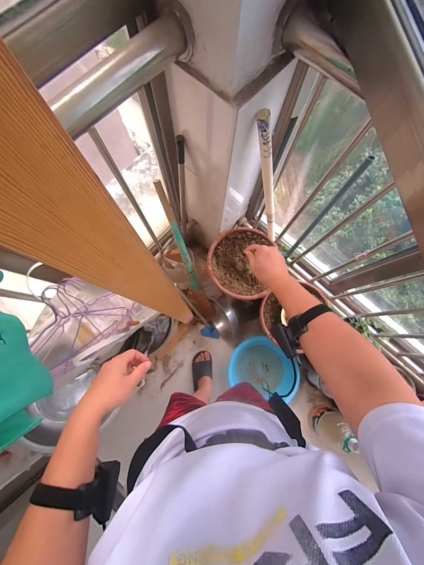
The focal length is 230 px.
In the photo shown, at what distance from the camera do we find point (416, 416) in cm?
25.4

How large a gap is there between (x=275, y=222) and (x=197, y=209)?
18.17 inches

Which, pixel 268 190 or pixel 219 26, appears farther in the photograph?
pixel 268 190

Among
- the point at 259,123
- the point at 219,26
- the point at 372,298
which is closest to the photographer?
the point at 219,26

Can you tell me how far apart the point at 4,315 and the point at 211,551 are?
1.464 ft

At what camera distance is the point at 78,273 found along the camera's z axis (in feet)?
0.525

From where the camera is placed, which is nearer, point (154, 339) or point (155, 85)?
point (155, 85)

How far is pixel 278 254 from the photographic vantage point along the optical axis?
1.713 feet

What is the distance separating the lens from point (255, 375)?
4.221 ft

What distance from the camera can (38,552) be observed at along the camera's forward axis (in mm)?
265

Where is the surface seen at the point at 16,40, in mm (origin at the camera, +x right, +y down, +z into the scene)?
(-270, -334, 317)

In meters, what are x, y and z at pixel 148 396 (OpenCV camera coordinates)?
(-0.342, 0.612, 1.238)

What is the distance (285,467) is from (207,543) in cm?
10.3

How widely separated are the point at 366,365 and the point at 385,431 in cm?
10.0

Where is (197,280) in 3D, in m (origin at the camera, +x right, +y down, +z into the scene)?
(-0.073, -0.009, 1.200)

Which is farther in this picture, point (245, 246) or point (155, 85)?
point (245, 246)

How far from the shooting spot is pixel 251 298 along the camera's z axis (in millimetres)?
1017

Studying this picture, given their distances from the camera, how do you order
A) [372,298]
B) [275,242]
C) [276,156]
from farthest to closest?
[372,298] → [275,242] → [276,156]

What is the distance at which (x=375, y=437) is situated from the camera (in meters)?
0.256

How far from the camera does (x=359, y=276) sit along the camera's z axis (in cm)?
109.8

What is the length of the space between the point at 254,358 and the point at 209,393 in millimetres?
333

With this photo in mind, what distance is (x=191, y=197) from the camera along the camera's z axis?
105.7 centimetres

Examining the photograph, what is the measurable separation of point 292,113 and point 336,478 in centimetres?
77.5
